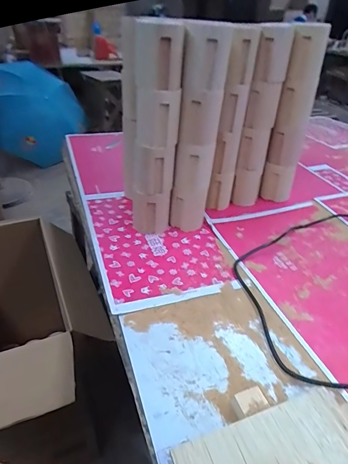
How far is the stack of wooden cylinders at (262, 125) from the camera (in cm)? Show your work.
Opposite edges: (279, 23), (244, 206)
Physical size ≈ 43.2 cm
Apparent size = √((279 − 244)² + (206 − 23)²) = 186 px
Focal length ≈ 330 px
Distance = focal length × physical size ÷ apparent size = 330 × 43.2 ÷ 186 = 76.6 cm
